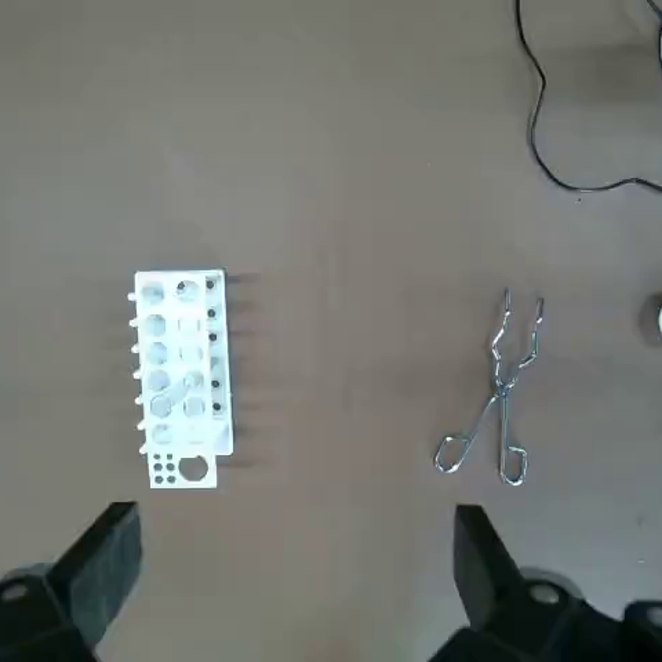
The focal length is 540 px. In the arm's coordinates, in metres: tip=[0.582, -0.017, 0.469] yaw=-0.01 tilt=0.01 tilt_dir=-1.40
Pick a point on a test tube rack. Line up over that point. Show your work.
Test tube rack: pixel (179, 378)
Going straight down, the gripper lands at: (328, 327)
Gap right in the picture: about -0.148 m
Gap up in the picture: about -0.040 m
Picture right, in the arm's axes = (cos(yaw), sin(yaw)) = (cos(-0.01), sin(-0.01)) = (1.000, -0.010)
Picture up, in the arm's axes = (-sin(yaw), cos(yaw)) = (0.010, 1.000)
Move = gap right * picture right + gap up * picture up = -0.148 * (1.000, -0.010) + (-0.040) * (0.010, 1.000) = (-0.148, -0.039) m
New position = tip + move = (0.582, -0.017) + (-0.148, -0.039) = (0.434, -0.056) m
Distance to move = sqrt((-0.148)^2 + (-0.039)^2) = 0.153 m
Lined up before moving (within 0.02 m)? 0.153 >= 0.02, so no
